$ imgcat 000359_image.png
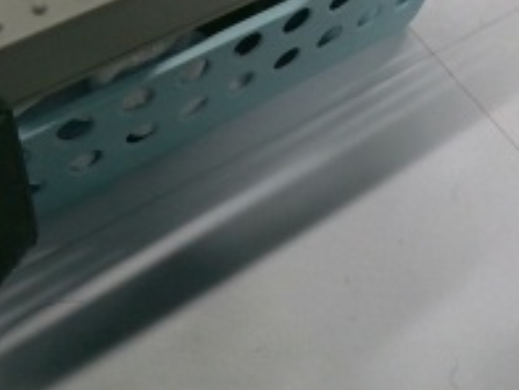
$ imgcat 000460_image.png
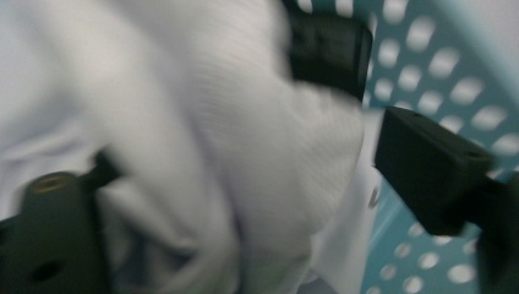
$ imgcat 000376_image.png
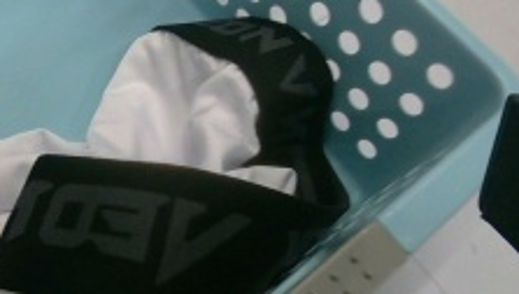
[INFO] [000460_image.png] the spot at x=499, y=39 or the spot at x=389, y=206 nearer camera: The spot at x=389, y=206.
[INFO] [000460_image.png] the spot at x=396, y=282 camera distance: 16.7 cm.
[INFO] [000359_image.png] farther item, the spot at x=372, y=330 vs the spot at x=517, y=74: The spot at x=517, y=74.
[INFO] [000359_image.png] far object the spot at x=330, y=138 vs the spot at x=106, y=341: The spot at x=330, y=138.
